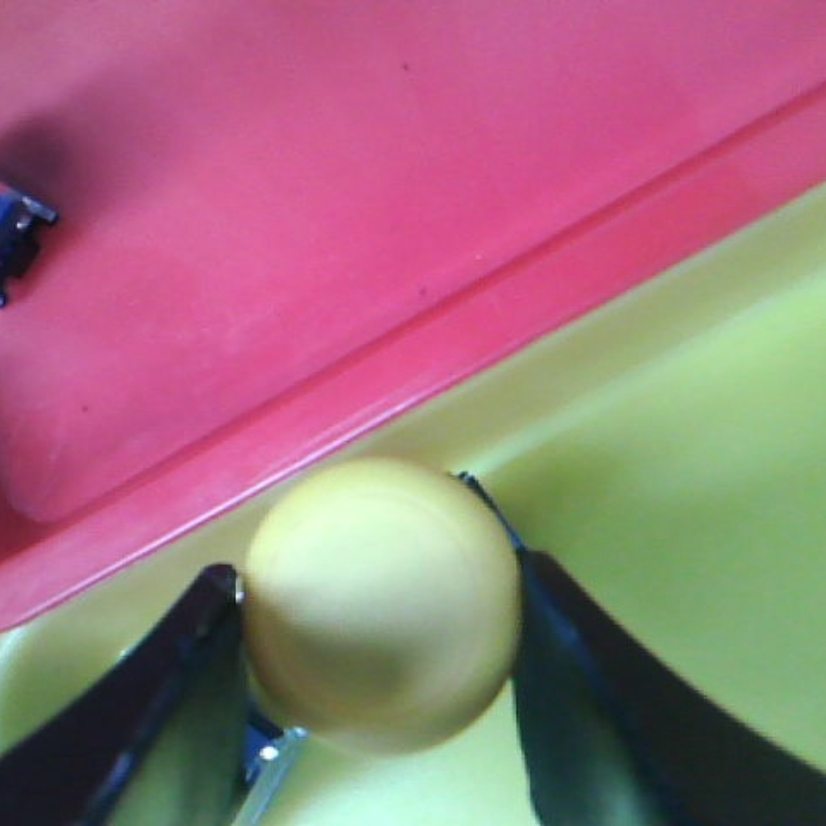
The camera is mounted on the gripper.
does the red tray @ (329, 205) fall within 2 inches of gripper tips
No

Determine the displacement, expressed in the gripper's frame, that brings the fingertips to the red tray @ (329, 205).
Left: 0.6 inches; up: 1.6 inches; forward: 4.4 inches

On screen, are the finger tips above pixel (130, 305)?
No

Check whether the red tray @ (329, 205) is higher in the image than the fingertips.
Yes

